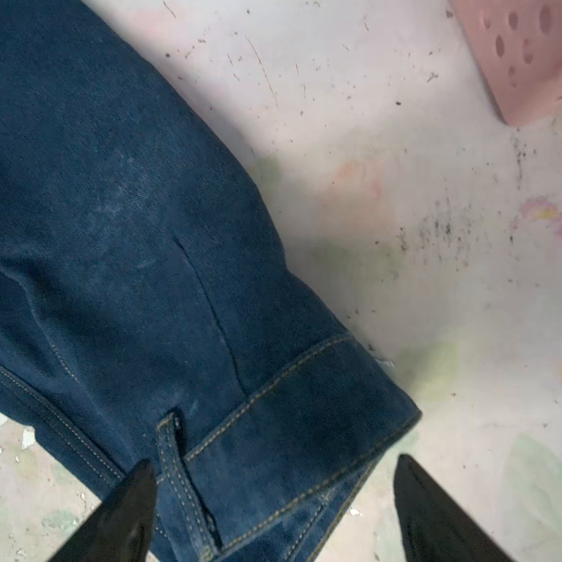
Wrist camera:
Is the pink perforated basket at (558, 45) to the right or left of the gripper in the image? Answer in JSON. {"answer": "right"}
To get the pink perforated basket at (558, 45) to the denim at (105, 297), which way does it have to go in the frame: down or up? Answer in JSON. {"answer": "down"}
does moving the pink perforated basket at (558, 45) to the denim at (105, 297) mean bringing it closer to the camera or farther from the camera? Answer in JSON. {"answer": "farther"}
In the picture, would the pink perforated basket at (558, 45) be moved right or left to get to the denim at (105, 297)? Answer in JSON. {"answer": "left"}
